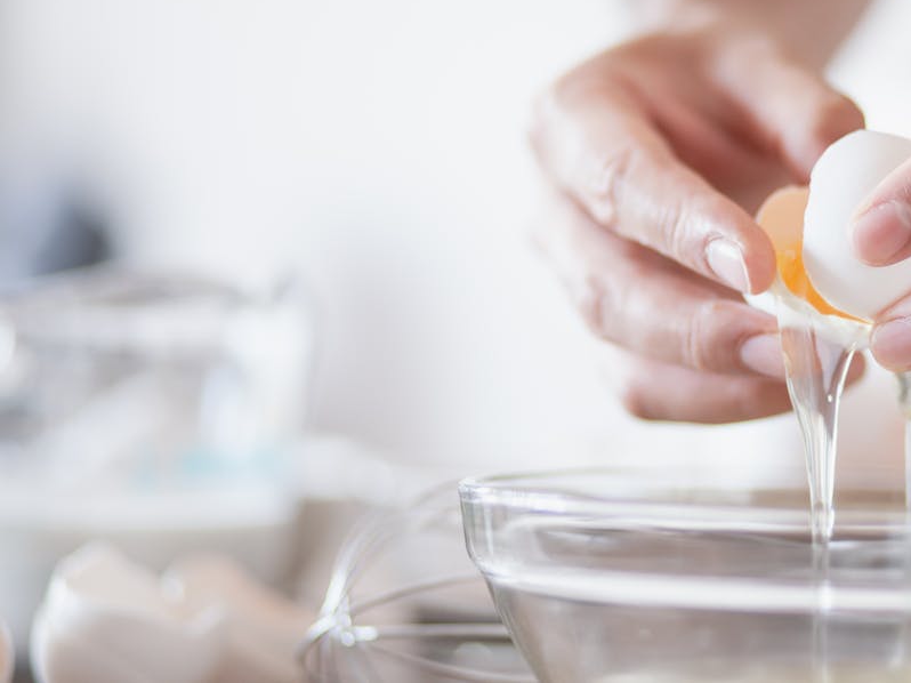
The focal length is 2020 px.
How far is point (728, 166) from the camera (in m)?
0.729
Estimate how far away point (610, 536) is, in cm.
48.3
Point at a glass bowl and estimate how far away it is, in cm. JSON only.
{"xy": [806, 595], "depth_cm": 46.6}
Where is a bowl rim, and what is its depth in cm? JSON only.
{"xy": [759, 516], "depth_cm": 49.3}
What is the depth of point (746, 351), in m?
0.599
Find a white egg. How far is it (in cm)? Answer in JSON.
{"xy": [835, 227], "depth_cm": 52.2}
